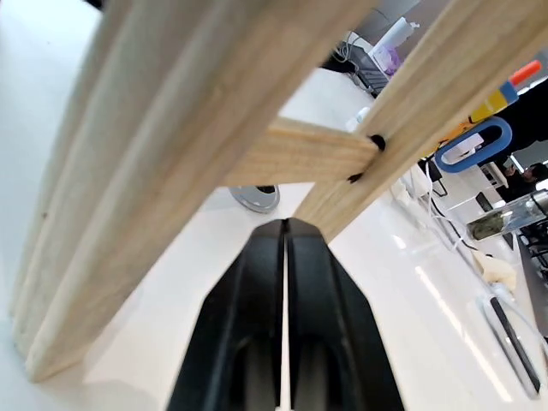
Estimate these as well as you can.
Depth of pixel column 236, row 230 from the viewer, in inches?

7.9 inches

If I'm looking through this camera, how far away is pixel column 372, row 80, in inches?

33.3 inches

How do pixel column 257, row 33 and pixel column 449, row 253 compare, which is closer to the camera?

Pixel column 257, row 33

